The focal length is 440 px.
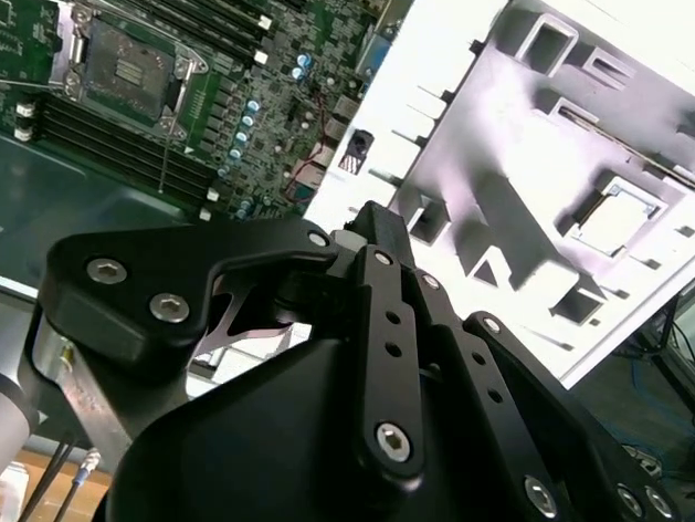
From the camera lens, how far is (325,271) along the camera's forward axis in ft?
0.377

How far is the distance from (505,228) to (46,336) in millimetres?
294

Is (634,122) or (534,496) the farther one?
(634,122)

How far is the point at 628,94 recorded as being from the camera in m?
0.327

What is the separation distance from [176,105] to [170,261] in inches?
11.06

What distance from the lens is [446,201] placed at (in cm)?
38.0

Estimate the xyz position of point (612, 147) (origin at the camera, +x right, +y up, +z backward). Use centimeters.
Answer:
(21.3, 9.1, -34.8)

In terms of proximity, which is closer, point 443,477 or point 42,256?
point 443,477

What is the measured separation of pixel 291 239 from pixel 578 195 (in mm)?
338

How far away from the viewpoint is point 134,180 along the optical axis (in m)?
0.361

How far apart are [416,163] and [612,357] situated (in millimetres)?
1555

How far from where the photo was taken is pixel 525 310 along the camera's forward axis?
44.7 cm

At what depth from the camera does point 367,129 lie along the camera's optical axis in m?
0.185

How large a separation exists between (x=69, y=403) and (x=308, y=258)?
5.8 centimetres

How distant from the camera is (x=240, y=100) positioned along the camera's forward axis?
0.324 meters

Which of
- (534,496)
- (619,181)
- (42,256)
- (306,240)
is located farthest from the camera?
(619,181)

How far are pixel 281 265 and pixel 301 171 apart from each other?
0.228 meters

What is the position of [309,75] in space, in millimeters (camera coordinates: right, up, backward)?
(-27, 134, -314)

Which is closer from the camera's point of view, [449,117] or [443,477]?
[443,477]

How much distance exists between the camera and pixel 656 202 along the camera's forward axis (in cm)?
35.9

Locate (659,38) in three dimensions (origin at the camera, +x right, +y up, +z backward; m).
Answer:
(0.222, 0.159, -0.308)

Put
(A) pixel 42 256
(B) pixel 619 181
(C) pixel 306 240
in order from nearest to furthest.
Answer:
(C) pixel 306 240 → (A) pixel 42 256 → (B) pixel 619 181

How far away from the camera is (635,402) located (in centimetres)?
168.1
